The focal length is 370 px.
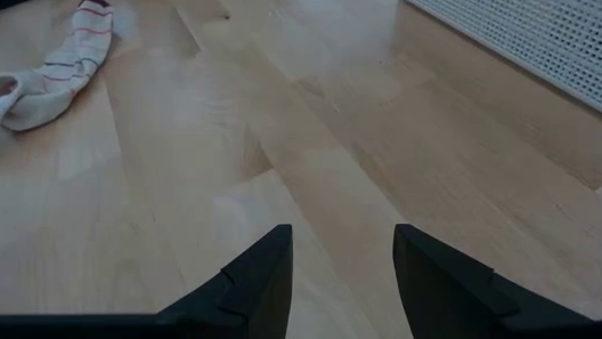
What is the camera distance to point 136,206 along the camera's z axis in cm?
22.8

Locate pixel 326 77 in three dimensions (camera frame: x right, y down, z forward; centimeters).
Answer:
(1.9, -6.9, 27.7)

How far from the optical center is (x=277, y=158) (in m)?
0.233

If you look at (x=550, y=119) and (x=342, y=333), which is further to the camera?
(x=550, y=119)

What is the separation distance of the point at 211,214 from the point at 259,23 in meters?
0.207

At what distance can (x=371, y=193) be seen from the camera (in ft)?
0.670

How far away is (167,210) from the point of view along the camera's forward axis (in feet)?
0.727

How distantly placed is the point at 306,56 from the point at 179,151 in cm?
12.5

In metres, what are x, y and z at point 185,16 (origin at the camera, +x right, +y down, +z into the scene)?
(-0.118, -0.156, 0.379)

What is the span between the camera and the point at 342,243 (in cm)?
18.8

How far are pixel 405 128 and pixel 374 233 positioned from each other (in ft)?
0.253

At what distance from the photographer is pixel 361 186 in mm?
208

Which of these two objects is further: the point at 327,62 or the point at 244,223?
the point at 327,62

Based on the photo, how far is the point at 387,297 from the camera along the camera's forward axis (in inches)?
6.57

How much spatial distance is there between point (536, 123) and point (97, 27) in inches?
14.69

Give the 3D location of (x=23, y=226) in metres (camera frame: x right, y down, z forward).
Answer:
(-0.175, 0.036, 0.233)

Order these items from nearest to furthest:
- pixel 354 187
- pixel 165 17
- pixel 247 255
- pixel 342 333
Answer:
pixel 247 255 → pixel 342 333 → pixel 354 187 → pixel 165 17

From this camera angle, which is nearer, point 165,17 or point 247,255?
point 247,255

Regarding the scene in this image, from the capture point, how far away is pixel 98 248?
0.697ft

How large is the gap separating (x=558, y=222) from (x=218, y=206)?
0.582 ft

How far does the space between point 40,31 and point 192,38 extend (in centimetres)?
20.5

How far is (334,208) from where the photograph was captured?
20.2 centimetres

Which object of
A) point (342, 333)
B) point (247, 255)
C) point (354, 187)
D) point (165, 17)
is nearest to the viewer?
point (247, 255)
